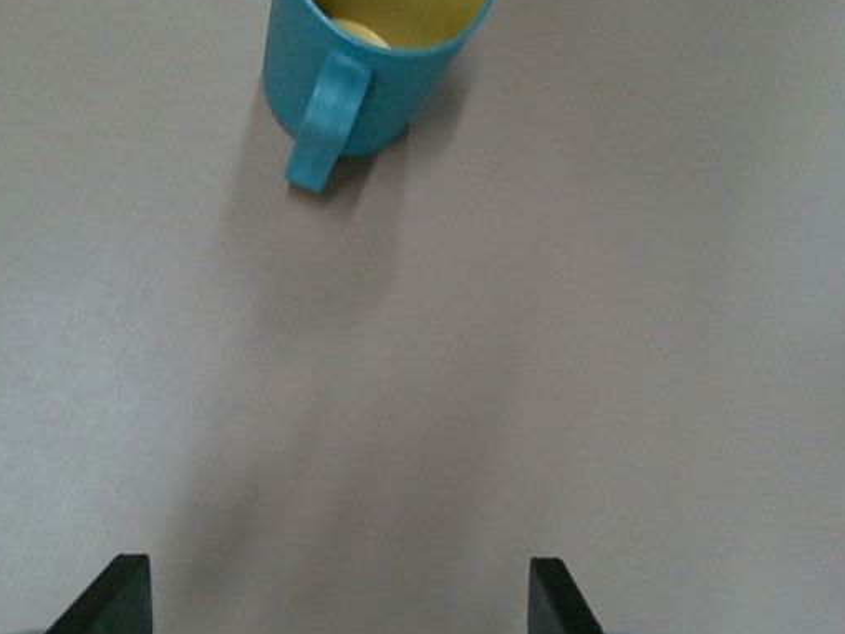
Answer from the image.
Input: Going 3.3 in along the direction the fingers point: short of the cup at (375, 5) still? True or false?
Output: true
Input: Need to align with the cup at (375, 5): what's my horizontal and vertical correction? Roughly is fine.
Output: Before approaching the cup at (375, 5), the arm must first move 0 in right and 8 in up.
